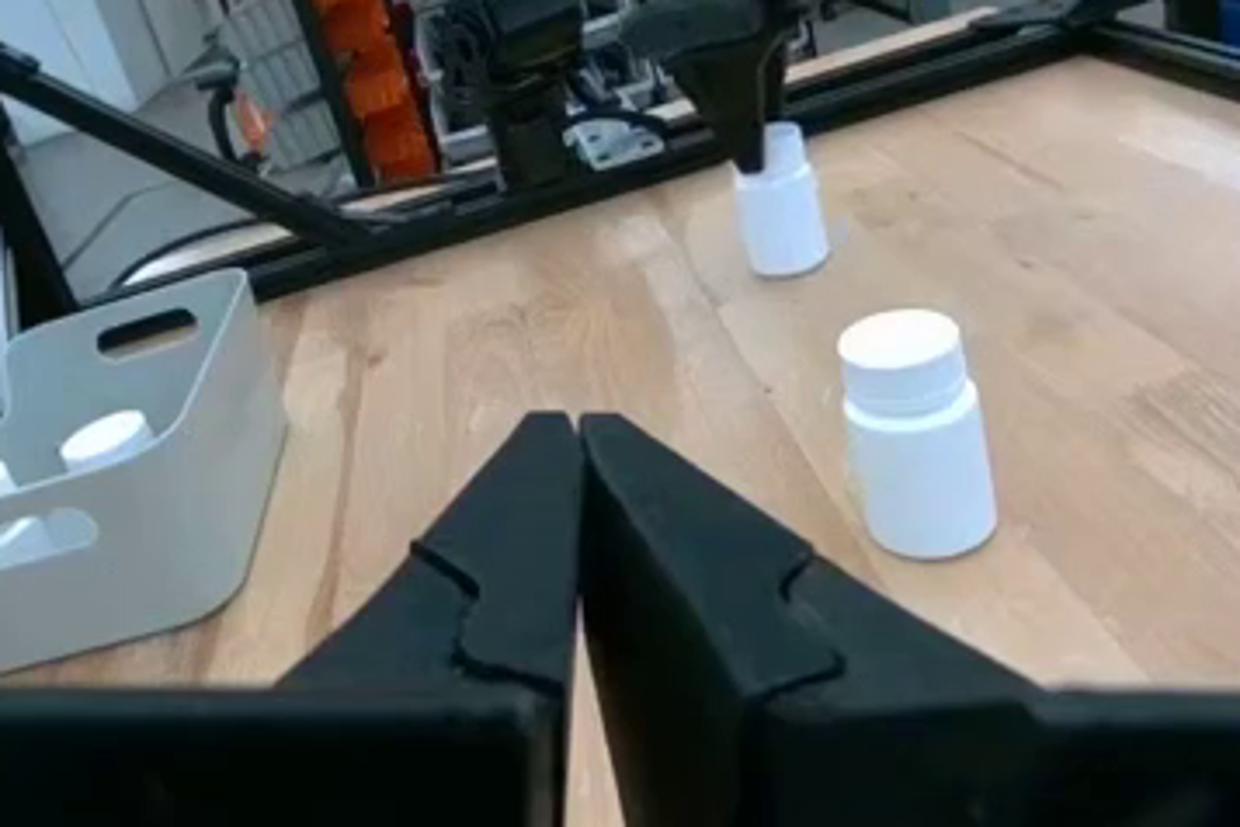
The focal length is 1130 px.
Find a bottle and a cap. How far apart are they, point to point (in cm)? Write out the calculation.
Bottle: pixel (918, 449), depth ~ 34.4 cm
Cap: pixel (904, 359), depth ~ 33.8 cm
Offset in the image plane ~ 2.9 cm
Depth offset = 34.4 - 33.8 = 0.6 cm
Distance = sqrt(offset in the image plane**2 + depth offset**2) = sqrt(2.9**2 + 0.6**2) = 3.0 cm
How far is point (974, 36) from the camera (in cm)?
80.1
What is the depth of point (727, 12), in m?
0.505
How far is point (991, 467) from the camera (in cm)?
39.3
